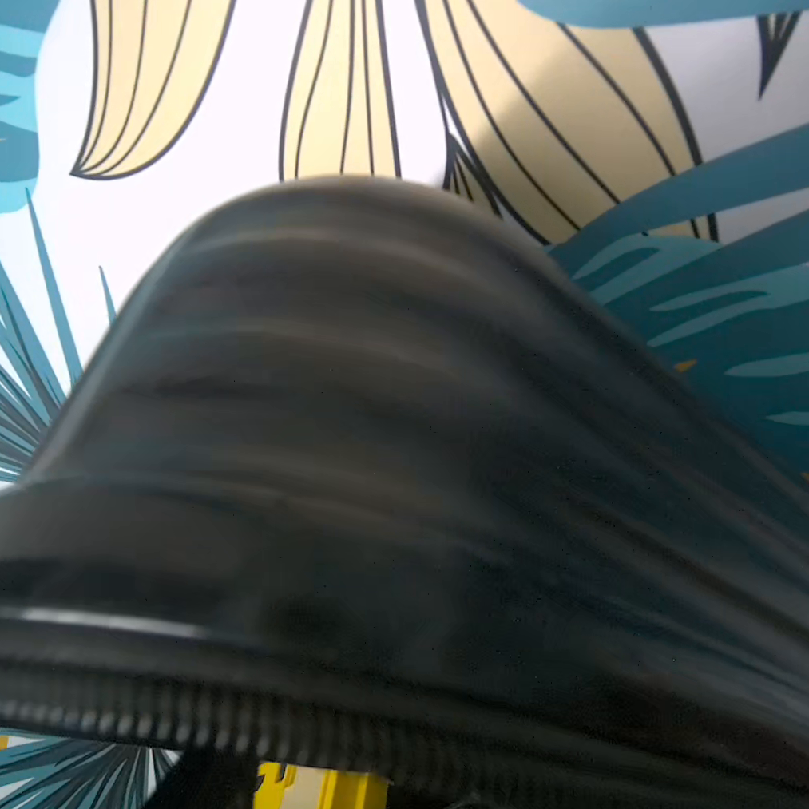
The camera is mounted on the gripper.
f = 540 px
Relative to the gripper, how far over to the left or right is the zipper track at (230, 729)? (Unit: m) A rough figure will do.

Left by 0.02 m

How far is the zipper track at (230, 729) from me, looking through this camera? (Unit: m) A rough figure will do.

0.06 m

